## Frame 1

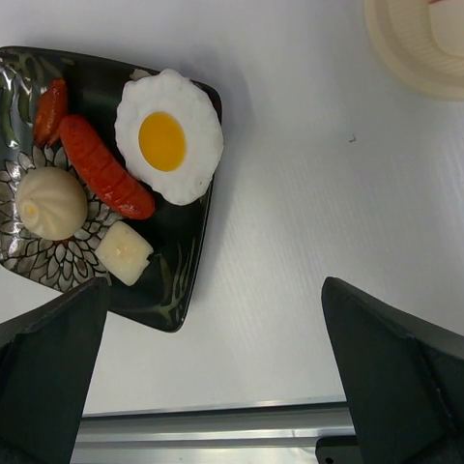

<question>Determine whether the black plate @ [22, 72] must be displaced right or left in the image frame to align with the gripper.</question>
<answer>right</answer>
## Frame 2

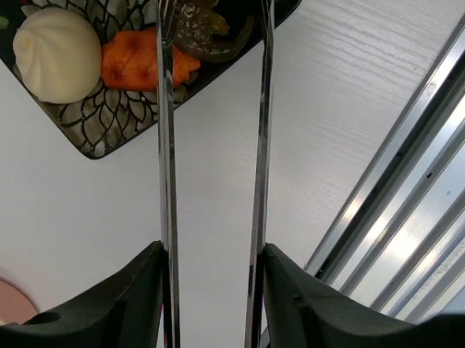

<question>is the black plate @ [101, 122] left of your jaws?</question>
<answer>yes</answer>
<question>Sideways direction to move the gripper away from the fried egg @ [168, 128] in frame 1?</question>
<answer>right</answer>
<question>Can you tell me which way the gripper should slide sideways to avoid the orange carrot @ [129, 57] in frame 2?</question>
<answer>right</answer>
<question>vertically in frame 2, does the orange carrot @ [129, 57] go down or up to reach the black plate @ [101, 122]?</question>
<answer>down</answer>
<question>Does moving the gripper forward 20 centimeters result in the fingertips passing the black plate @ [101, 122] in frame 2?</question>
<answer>yes</answer>
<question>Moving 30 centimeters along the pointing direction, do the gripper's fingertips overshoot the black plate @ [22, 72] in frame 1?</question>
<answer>yes</answer>
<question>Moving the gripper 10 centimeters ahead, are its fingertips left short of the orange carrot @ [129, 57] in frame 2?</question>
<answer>yes</answer>
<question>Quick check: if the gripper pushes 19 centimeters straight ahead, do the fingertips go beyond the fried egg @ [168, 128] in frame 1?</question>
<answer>yes</answer>
